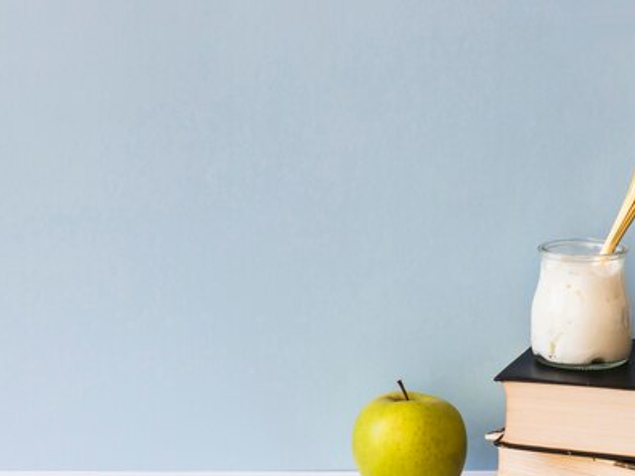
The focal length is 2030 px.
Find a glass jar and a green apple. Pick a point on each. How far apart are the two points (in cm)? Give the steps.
Glass jar: at (581, 306), depth: about 132.4 cm
Green apple: at (410, 449), depth: about 134.5 cm
Offset in the image plane: about 14.6 cm
Depth offset = 134.5 - 132.4 = 2.1 cm
Total distance = sqrt(offset in the image plane^2 + depth offset^2) = sqrt(14.6^2 + 2.1^2) = 14.8 cm
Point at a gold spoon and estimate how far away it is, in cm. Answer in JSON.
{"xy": [632, 203], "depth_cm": 133.1}
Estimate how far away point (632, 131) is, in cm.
139.5
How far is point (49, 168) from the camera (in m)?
1.43
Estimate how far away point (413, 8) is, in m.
1.40
